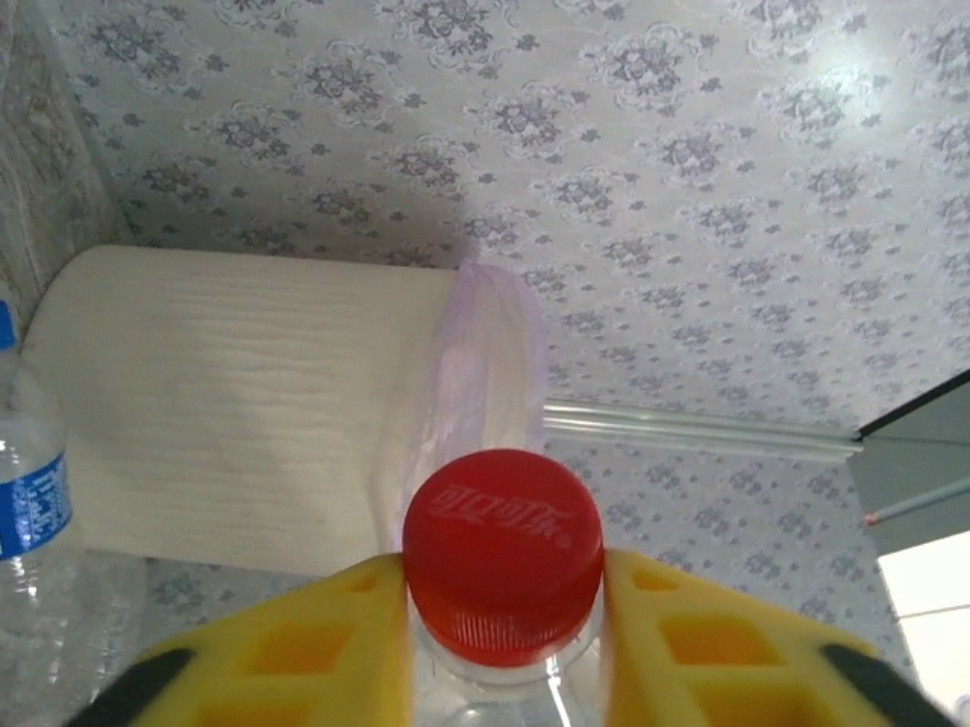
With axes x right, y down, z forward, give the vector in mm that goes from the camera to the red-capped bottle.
(2, 24, 85)
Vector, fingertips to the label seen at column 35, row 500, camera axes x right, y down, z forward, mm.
(-210, 27, 176)
